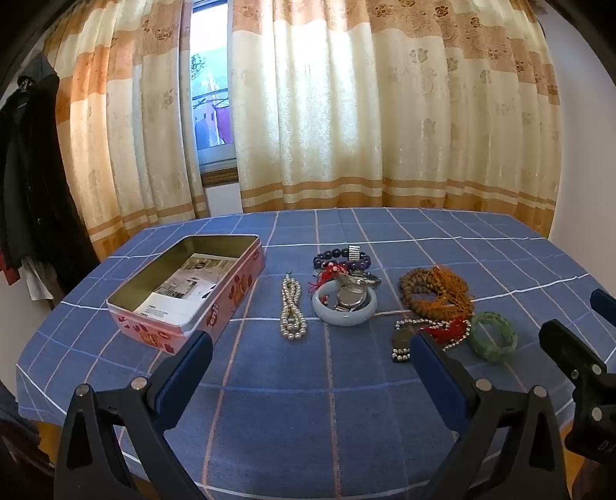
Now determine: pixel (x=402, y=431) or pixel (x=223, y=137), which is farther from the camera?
pixel (x=223, y=137)
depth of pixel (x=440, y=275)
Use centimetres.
26.2
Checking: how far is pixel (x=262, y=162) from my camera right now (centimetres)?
83.7
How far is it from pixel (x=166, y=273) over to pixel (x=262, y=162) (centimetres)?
65.2
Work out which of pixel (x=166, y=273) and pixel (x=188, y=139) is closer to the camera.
pixel (x=166, y=273)
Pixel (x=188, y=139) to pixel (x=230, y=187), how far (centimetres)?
28.3
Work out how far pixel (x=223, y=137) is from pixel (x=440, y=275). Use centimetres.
108.9
